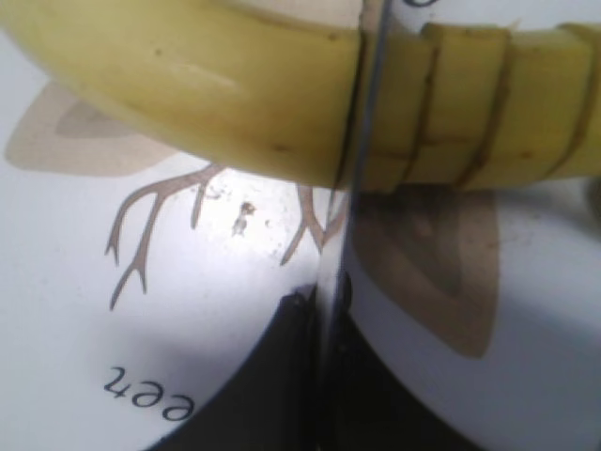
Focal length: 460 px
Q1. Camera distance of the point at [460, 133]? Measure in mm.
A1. roughly 73 mm

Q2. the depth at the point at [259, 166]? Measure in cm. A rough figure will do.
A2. roughly 8 cm

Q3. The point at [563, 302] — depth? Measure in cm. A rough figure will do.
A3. roughly 11 cm

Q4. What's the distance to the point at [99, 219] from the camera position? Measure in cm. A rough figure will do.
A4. roughly 11 cm

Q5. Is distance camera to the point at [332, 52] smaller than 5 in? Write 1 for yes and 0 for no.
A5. 1

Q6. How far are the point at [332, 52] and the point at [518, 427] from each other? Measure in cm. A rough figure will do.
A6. roughly 10 cm

